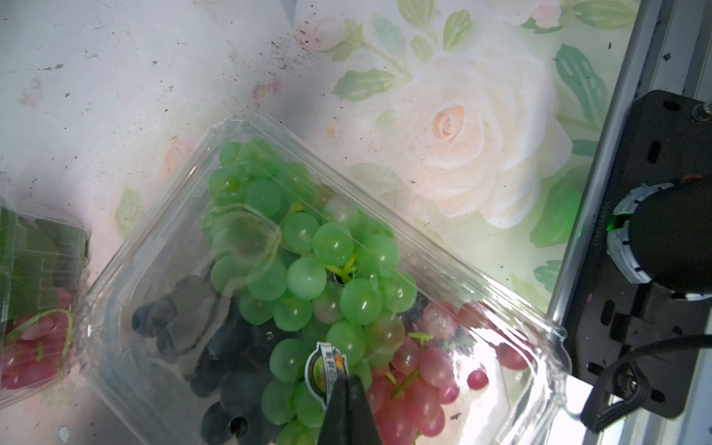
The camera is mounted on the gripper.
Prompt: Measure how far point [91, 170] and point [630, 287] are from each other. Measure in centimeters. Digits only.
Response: 42.0

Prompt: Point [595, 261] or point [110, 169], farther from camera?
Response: point [110, 169]

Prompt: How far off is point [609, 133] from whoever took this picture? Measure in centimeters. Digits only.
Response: 18.5

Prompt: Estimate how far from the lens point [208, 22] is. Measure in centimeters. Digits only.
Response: 22.8

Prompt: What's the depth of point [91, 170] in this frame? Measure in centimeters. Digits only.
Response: 21.8

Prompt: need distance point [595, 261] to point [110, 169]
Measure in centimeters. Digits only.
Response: 38.5

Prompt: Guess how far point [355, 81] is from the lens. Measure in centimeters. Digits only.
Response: 20.9

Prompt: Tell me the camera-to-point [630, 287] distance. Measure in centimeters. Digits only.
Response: 16.1

